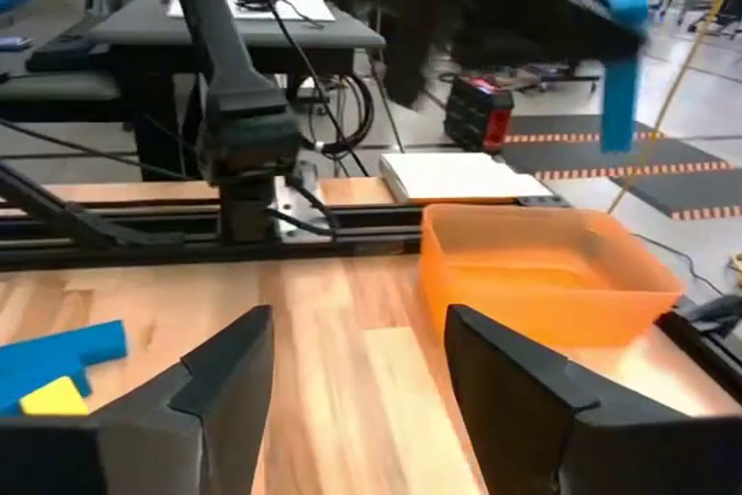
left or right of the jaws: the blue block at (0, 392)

left

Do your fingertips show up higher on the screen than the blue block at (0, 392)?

yes

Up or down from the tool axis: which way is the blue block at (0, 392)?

down

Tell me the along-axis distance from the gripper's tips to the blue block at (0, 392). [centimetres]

about 13.9 cm

